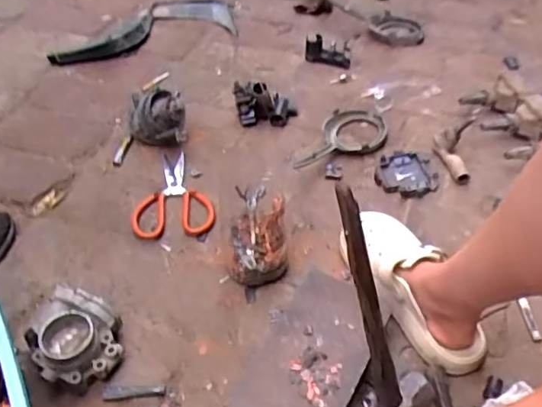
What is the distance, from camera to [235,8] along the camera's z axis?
130.0 centimetres

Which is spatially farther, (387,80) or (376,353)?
(387,80)

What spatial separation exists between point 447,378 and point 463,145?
471mm

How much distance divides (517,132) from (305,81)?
410 mm

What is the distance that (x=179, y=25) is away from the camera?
125.7 centimetres

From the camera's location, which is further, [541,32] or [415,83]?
[541,32]

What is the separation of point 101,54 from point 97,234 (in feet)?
1.510

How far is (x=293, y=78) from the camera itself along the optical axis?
113.9cm

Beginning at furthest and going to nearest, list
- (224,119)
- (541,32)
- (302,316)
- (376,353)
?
(541,32), (224,119), (302,316), (376,353)

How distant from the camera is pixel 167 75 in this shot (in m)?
1.128

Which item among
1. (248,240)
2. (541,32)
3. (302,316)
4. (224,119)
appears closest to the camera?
(302,316)

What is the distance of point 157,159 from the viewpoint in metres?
0.973

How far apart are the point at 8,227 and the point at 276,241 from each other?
0.412 m

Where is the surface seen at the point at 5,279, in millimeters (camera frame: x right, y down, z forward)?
(-386, 111, 809)

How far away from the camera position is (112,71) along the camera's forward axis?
1.130 m

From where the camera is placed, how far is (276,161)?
3.353ft

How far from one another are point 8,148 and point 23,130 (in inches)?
1.97

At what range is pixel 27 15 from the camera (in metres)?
1.244

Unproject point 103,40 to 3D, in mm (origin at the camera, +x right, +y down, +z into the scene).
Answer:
(-353, -342, 1161)

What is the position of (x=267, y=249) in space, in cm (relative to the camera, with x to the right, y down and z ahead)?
(-0.5, 6.3, 77.8)

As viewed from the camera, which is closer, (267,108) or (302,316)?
(302,316)

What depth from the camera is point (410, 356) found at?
29.43 inches

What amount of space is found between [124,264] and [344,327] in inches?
13.36
